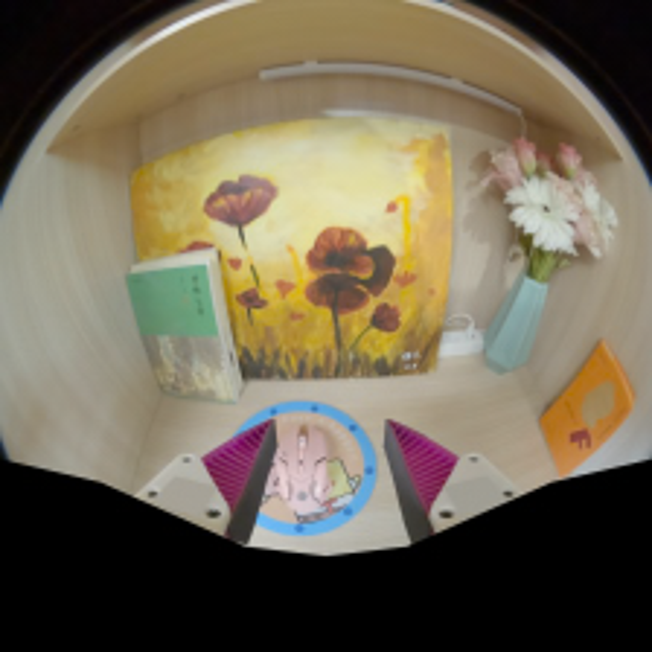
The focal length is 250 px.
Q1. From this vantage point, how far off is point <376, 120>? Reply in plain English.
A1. It's 242mm away.

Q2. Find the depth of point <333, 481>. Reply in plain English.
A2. About 291mm.

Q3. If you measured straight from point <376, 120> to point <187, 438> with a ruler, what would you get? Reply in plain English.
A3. Approximately 543mm.

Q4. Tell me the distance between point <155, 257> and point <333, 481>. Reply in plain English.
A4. Close to 430mm.

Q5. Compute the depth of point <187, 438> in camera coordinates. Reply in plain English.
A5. Approximately 341mm.

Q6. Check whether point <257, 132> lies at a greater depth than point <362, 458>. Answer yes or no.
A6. no

